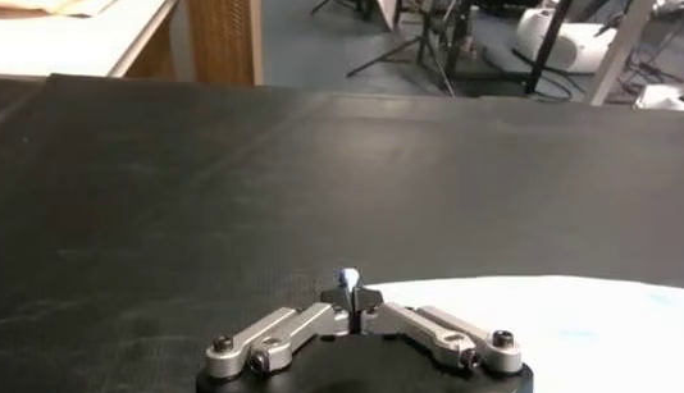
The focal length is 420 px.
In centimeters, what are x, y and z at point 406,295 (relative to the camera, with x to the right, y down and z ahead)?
(3.6, 5.5, 23.4)

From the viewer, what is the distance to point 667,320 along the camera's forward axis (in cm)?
23.9

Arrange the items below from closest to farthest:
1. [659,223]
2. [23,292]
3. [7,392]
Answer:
[7,392], [23,292], [659,223]

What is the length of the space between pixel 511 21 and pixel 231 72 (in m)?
3.081

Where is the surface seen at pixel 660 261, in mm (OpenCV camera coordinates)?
(207, 43, 275)

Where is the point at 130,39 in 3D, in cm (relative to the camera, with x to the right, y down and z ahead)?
(-25.4, -18.9, 49.5)

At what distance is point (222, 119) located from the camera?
0.345 meters

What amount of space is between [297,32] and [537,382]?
2765 mm

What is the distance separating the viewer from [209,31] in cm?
89.3

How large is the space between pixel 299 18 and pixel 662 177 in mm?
2883

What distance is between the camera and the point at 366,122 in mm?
365

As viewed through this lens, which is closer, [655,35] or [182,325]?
[182,325]

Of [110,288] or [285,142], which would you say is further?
[285,142]

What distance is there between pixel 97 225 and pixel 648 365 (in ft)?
1.021

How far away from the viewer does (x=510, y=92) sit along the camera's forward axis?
231.3cm

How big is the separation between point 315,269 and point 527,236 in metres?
0.144

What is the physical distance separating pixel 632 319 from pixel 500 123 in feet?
0.671

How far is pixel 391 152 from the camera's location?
1.101 feet

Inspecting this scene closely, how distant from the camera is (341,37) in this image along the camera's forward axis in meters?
2.696

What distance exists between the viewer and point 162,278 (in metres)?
0.224

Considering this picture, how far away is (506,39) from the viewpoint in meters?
2.969

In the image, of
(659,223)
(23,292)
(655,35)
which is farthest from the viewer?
(655,35)

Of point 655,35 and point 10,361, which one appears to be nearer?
point 10,361
